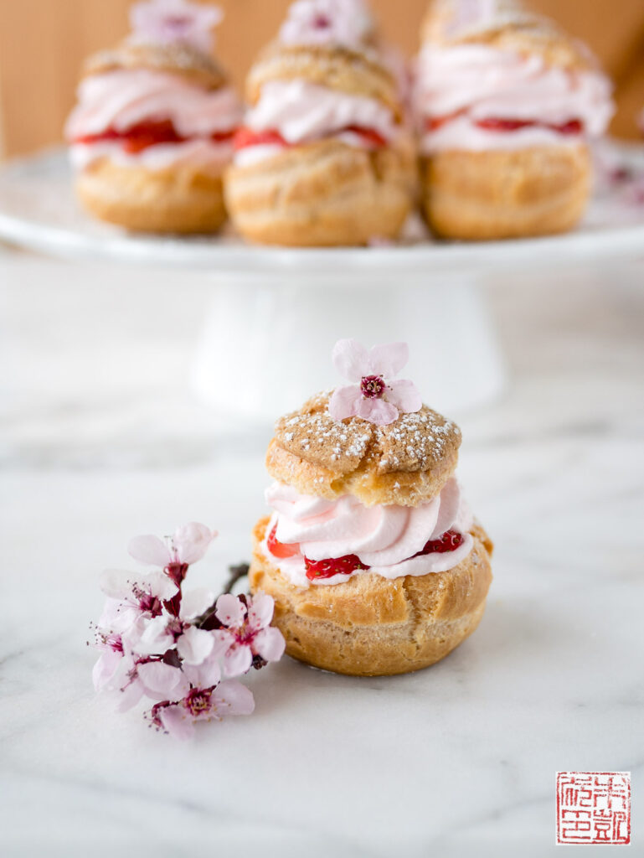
<question>The dessert with pink cream seen at column 369, row 525: how wide?
A) 9.3 in
B) 3.5 in
C) 5.7 in
D) 2.1 in</question>
<answer>D) 2.1 in</answer>
<question>Check the length of the dessert with pink cream seen at column 369, row 525.
A) 1.6 in
B) 12.8 in
C) 3.2 in
D) 6.4 in</question>
<answer>C) 3.2 in</answer>
<question>Measure longest side of the swirl of whipped cream seen at column 366, row 532.
A) 3.4 in
B) 1.9 in</question>
<answer>B) 1.9 in</answer>
<question>Estimate depth: the dessert with pink cream seen at column 369, row 525.
A) 15.1 in
B) 31.7 in</question>
<answer>A) 15.1 in</answer>
